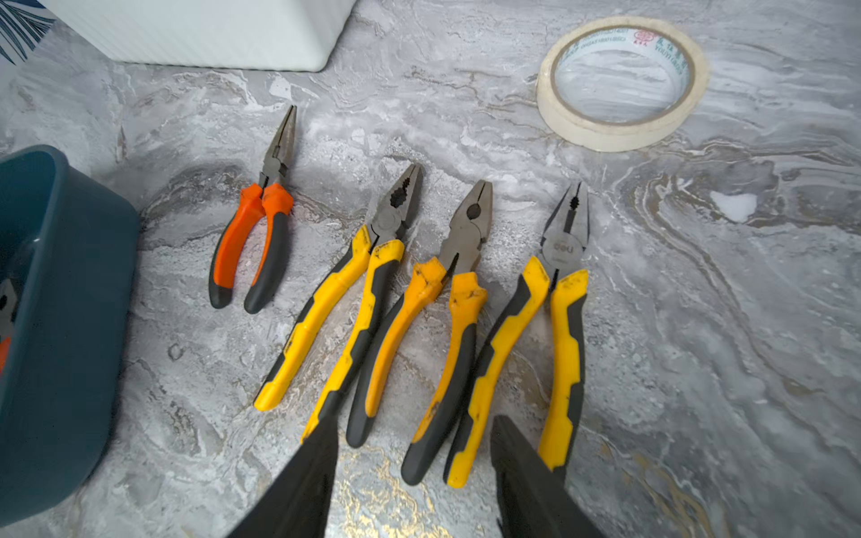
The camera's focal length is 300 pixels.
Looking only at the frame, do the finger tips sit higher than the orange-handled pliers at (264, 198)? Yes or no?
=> No.
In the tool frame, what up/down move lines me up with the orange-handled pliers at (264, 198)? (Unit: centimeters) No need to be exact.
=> It's 3cm up.
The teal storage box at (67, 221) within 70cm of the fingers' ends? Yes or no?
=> Yes
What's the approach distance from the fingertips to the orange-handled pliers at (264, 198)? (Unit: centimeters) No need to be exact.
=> 16cm along the approach axis.
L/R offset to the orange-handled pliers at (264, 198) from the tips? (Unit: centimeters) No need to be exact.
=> It's 11cm left.
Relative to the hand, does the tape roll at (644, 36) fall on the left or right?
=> Looks like right.
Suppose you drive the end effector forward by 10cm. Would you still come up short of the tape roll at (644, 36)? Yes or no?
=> Yes
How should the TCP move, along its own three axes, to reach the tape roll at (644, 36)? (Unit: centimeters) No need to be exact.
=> Move 16cm right, 13cm up and 20cm forward.
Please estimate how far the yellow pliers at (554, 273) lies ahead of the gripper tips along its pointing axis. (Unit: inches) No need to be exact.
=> 4in along the approach axis.
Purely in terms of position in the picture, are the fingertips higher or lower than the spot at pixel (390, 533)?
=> The fingertips are higher in the picture.
